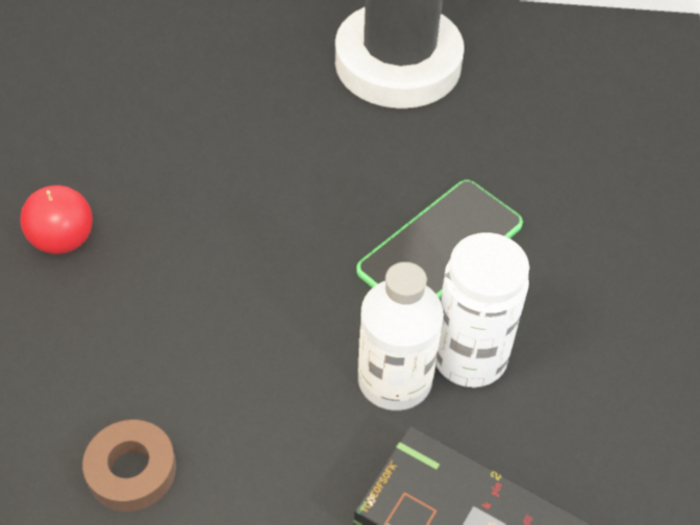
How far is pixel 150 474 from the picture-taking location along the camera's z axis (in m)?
0.816

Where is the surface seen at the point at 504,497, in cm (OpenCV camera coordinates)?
(11.5, 17.5, 78.7)

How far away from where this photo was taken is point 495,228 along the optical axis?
3.226ft

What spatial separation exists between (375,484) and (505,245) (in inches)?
8.09

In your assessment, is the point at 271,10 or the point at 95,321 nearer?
the point at 95,321

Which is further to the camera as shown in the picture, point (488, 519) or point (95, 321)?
point (95, 321)

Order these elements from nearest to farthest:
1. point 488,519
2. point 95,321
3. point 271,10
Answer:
point 488,519
point 95,321
point 271,10

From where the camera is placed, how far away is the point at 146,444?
832 mm

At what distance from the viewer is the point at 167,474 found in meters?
0.817

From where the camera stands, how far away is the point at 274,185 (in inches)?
40.13

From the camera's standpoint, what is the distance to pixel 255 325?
923 mm

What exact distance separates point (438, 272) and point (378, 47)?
0.841 feet

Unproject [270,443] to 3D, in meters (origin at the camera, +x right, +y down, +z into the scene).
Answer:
(-0.064, 0.145, 0.855)

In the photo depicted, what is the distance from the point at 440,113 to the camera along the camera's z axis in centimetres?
108.4

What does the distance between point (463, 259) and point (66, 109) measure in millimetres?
484

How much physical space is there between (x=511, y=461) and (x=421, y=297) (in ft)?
0.552

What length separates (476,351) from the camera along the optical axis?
0.840 metres

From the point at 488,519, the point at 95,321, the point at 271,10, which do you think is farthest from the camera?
the point at 271,10

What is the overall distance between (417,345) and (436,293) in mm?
145

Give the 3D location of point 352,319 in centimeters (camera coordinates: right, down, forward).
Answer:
(0.2, 5.0, 92.9)

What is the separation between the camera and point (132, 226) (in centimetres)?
98.5

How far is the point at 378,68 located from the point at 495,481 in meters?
0.461
